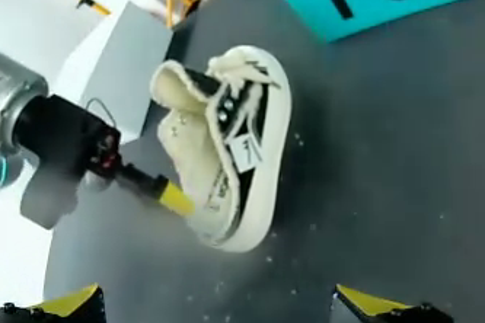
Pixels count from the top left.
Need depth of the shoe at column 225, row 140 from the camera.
11.5 inches
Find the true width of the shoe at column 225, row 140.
4.9 inches
